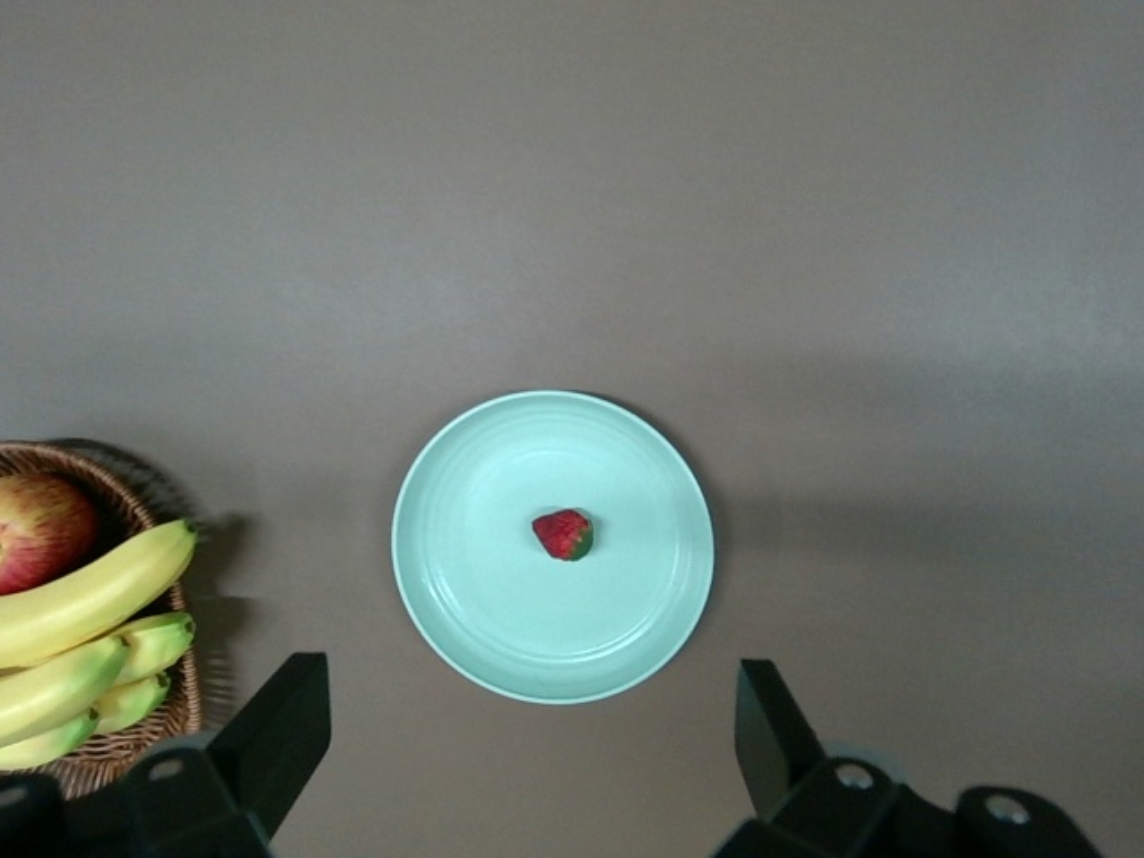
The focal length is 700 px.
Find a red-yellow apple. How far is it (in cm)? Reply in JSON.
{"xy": [36, 529], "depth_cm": 41.1}
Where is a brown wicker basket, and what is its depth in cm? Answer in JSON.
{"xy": [163, 724], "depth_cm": 48.1}
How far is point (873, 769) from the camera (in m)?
0.105
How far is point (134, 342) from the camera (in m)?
0.457
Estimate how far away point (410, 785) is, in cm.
48.4
